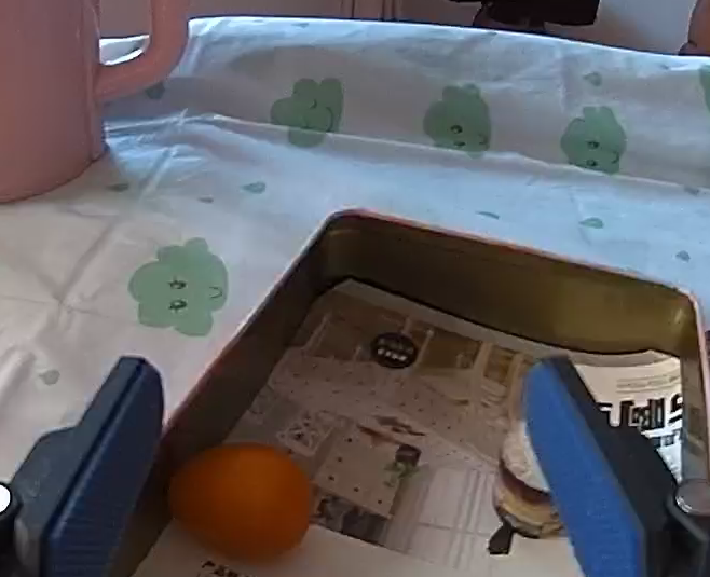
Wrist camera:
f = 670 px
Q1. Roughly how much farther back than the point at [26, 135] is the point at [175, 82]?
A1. Approx. 0.091 m.

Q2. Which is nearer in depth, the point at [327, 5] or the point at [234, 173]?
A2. The point at [234, 173].

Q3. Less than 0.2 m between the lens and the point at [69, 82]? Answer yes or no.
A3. No.

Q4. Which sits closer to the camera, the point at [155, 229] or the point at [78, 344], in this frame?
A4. The point at [78, 344].

